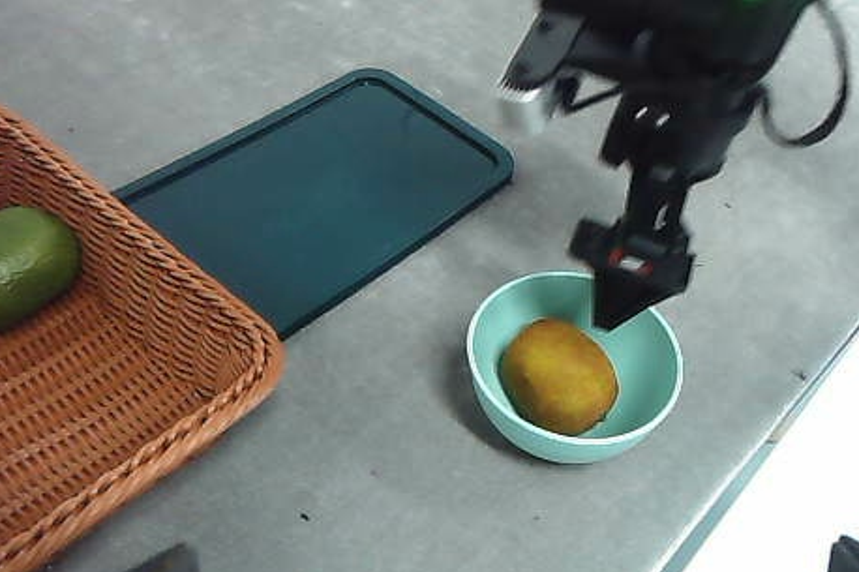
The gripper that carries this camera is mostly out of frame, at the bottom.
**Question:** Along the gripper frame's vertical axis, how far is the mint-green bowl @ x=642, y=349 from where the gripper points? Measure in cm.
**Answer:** For the arm to point straight at the mint-green bowl @ x=642, y=349, its up/down shift in the gripper frame is 10.0 cm down.

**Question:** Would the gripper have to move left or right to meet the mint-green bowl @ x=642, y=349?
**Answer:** Going by the photo, right.

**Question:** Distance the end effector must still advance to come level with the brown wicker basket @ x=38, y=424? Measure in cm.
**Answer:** Close to 29.9 cm.

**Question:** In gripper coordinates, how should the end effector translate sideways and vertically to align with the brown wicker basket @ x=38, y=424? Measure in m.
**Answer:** Move 0.249 m to the left and 0.116 m down.

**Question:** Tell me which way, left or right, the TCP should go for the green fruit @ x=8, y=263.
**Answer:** The answer is left.

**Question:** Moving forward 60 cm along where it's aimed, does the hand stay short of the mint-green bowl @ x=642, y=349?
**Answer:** nope

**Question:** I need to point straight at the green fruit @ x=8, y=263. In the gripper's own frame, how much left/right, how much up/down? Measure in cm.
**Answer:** In the gripper frame, pointing the fingers straight at the green fruit @ x=8, y=263 calls for a shift of 26.7 cm to the left and 3.9 cm down.

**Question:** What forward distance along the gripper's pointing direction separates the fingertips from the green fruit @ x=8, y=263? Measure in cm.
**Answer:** 33.2 cm in the pointing direction.

